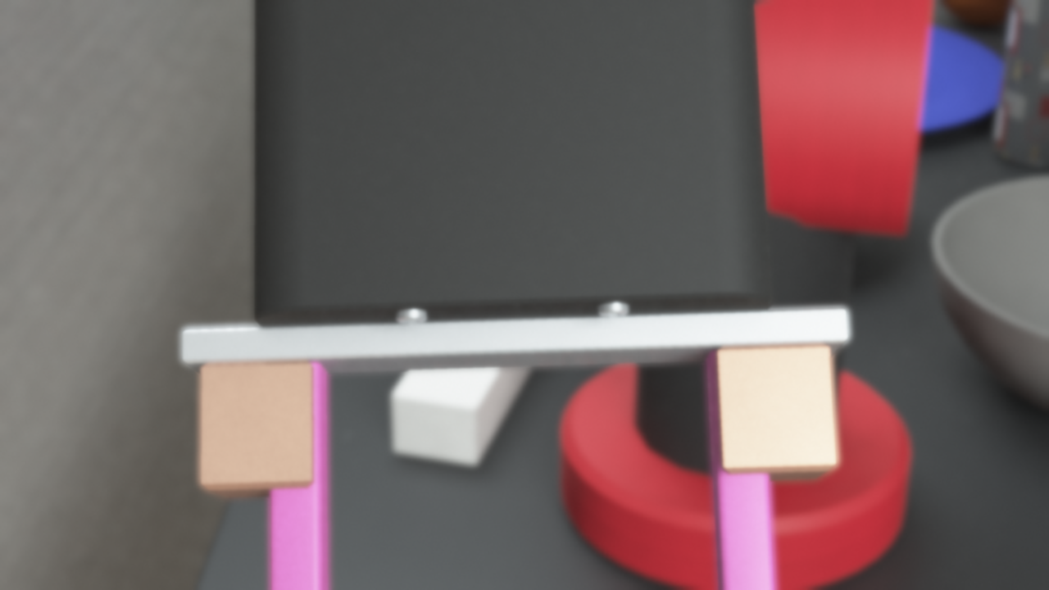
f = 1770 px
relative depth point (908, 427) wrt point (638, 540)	11 centimetres
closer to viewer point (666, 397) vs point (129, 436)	point (666, 397)
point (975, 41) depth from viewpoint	123 centimetres
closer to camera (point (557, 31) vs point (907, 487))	point (557, 31)
